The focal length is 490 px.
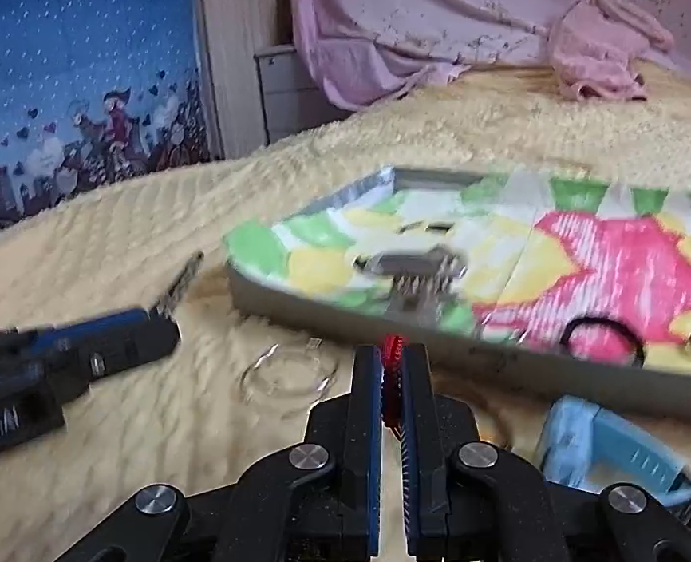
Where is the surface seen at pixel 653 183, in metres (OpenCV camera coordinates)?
(0.348, -0.105, 0.470)

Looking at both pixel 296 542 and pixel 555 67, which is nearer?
pixel 296 542

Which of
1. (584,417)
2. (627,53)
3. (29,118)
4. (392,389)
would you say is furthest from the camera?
(627,53)

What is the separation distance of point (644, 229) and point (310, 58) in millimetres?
1261

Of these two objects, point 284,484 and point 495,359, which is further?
point 495,359

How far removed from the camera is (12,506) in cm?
18.3

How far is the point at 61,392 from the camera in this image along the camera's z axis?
129 millimetres

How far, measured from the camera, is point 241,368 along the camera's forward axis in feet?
0.859

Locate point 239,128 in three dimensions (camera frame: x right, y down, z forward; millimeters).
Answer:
(-349, -490, 1517)

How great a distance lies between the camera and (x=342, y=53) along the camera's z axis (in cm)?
135.2

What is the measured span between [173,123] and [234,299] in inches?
39.26

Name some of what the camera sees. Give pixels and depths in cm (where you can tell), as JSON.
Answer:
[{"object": "black hair tie", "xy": [605, 338]}, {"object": "red bead bracelet", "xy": [393, 374]}, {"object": "blue watch", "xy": [617, 454], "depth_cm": 17.6}]

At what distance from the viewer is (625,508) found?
0.063m

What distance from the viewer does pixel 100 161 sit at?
0.972 metres

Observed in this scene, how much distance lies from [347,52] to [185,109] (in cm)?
51.0

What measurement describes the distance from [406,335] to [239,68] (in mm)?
1445

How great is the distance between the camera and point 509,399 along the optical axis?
0.228 metres

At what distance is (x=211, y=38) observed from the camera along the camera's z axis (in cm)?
131.4
